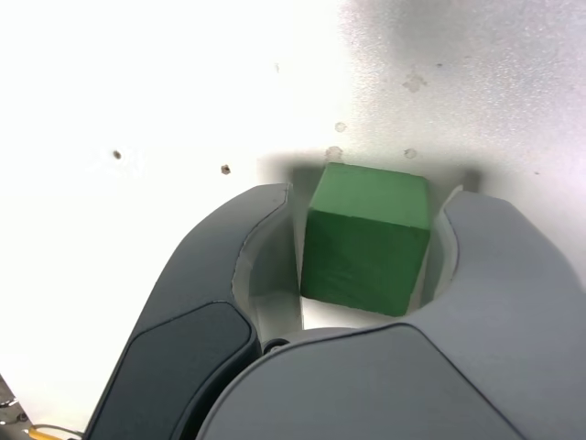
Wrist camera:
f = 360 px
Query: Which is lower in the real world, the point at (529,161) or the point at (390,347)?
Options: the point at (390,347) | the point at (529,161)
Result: the point at (529,161)
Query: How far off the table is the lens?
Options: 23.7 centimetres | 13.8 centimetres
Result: 13.8 centimetres
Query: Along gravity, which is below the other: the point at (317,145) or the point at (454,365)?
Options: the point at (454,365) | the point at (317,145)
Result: the point at (317,145)
